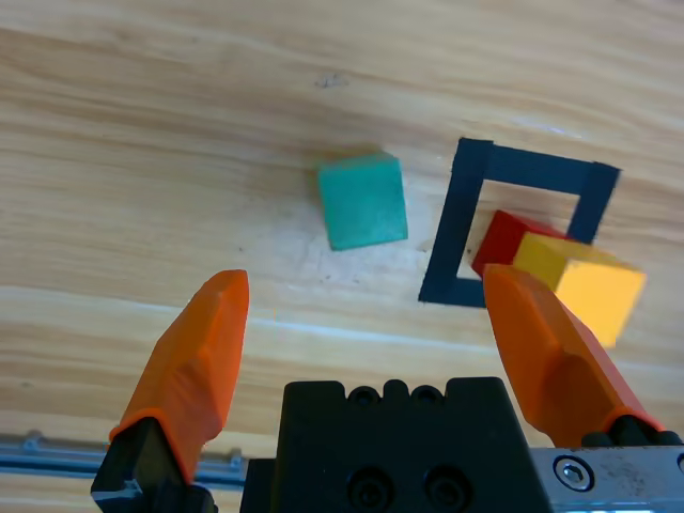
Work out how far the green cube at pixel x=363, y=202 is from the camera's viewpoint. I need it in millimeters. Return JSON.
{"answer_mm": 203}

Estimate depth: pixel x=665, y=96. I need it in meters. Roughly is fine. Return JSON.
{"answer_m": 0.24}

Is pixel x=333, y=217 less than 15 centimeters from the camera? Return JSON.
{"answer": false}

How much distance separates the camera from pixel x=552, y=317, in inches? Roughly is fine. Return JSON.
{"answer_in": 4}

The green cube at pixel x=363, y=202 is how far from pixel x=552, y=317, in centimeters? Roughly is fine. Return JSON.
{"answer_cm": 12}

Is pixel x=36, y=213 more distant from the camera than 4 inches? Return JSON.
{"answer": true}

